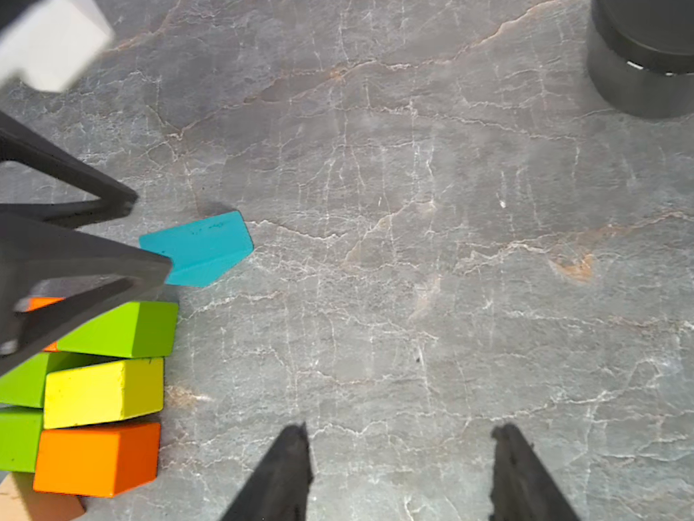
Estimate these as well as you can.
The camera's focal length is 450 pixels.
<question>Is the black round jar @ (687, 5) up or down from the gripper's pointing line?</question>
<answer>up</answer>
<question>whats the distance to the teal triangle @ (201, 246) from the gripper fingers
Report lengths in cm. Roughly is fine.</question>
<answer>16 centimetres</answer>
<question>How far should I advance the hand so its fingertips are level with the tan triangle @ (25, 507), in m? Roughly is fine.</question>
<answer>0.09 metres</answer>
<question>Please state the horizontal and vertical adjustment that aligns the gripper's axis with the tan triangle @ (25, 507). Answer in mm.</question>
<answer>209 millimetres to the left, 169 millimetres down</answer>
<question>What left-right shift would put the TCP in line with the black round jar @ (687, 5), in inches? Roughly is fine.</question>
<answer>4 inches to the right</answer>
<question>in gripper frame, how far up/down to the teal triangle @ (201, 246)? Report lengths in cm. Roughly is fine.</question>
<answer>3 centimetres down</answer>
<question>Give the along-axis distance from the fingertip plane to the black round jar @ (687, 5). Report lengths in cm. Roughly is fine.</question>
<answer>13 centimetres</answer>
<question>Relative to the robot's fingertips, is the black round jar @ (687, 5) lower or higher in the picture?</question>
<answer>higher</answer>
